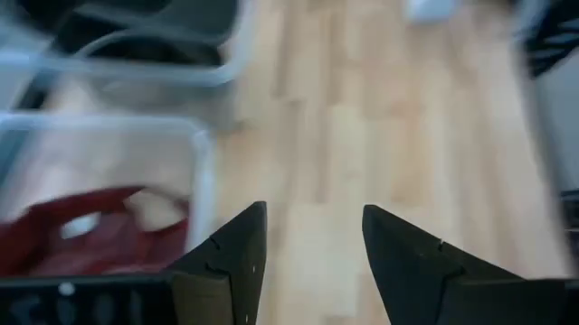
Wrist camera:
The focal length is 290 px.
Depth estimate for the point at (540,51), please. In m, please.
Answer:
approx. 0.597 m
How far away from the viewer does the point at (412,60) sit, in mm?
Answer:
approx. 531 mm
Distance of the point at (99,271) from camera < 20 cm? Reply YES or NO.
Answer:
NO
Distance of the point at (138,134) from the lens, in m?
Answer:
approx. 0.425 m
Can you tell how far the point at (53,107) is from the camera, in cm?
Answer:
approx. 42.6 cm
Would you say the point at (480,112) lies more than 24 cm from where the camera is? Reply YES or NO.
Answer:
YES
